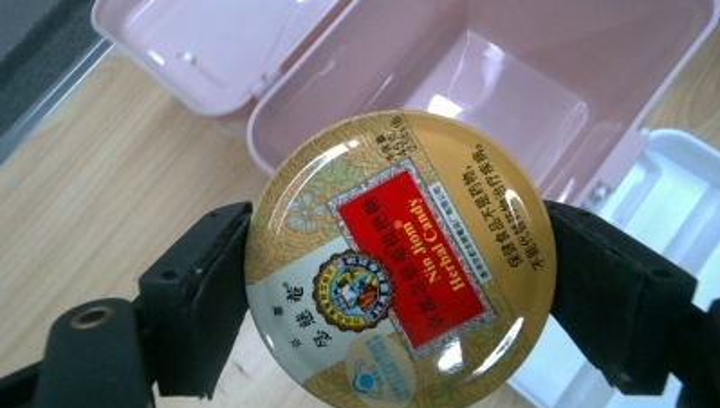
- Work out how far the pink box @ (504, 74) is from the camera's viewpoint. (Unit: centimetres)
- Around 32.8 centimetres.
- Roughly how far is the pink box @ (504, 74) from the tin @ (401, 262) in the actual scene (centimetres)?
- Around 29.5 centimetres.
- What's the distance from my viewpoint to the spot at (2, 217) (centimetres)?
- Around 34.5 centimetres.
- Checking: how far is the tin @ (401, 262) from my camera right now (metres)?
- Around 0.083 metres.
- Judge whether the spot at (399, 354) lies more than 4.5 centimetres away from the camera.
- Yep.
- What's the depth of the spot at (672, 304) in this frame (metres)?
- Around 0.066 metres.
